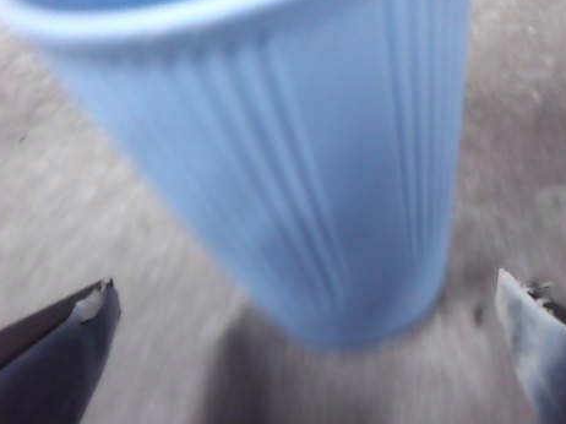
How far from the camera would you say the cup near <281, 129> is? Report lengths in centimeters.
approx. 7.7 cm
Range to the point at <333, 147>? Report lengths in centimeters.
approx. 8.2 cm
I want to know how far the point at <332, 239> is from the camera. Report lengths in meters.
approx. 0.101 m
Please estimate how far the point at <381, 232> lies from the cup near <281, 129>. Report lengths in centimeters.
approx. 3.6 cm
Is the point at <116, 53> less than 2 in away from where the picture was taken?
no
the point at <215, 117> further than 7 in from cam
no
